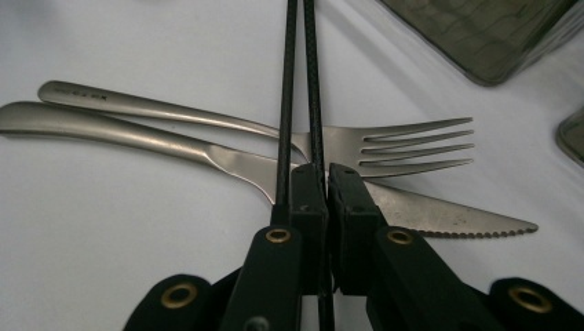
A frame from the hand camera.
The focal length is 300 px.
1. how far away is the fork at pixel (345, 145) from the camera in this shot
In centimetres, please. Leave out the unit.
12.5
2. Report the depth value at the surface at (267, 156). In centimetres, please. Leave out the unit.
12.7
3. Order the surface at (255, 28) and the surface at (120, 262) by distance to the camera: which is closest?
surface at (120, 262)
